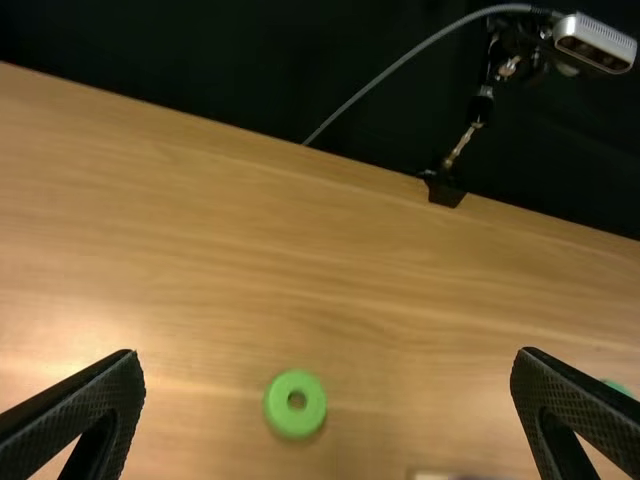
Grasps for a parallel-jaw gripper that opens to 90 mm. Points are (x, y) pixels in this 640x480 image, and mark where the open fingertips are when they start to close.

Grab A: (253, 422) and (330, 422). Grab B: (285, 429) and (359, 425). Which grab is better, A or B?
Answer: A

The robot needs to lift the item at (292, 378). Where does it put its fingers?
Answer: [[262, 375], [324, 439]]

